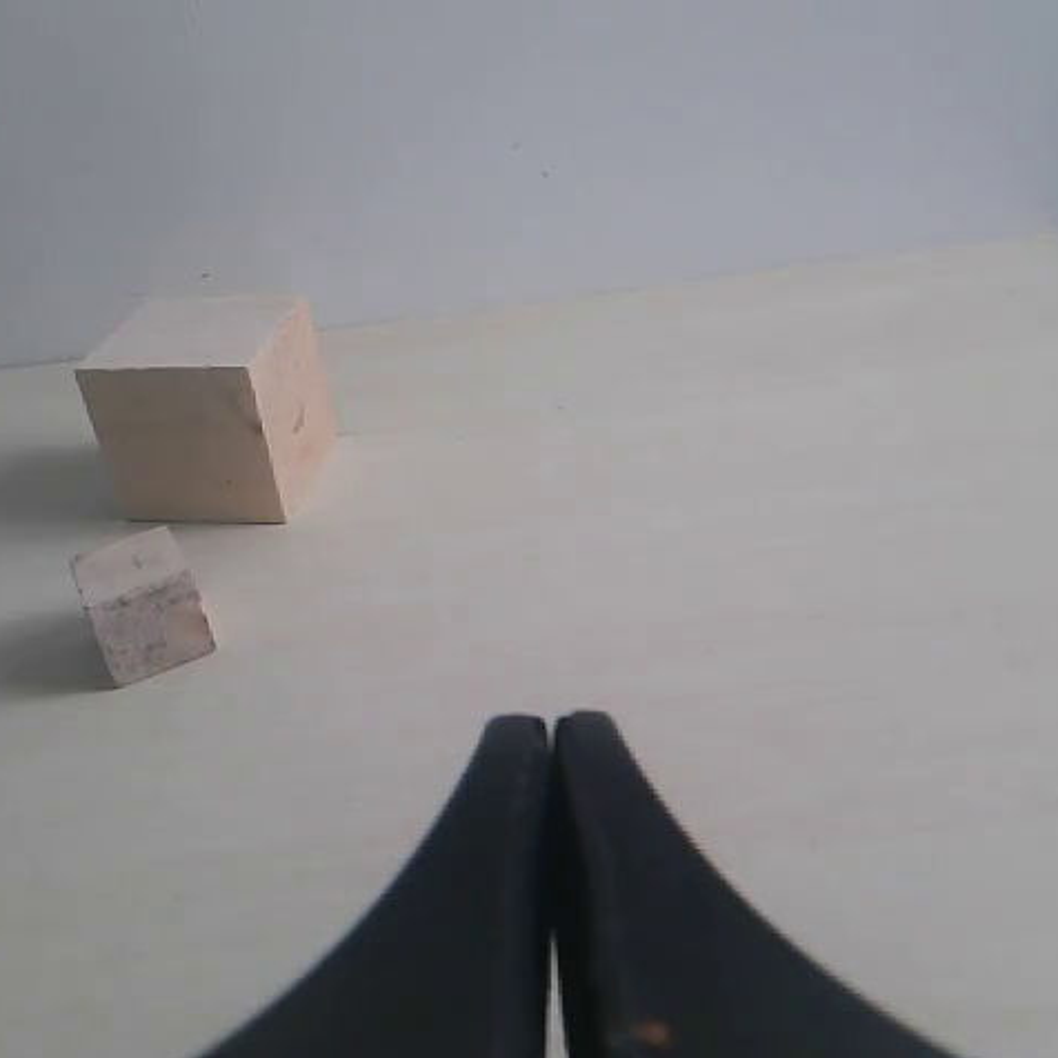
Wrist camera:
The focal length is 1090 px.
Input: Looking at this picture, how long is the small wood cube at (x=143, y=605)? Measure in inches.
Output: 2.1 in
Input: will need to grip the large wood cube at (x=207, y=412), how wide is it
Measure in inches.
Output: 4.3 in
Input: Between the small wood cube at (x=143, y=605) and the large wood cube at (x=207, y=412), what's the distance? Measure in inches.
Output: 3.9 in
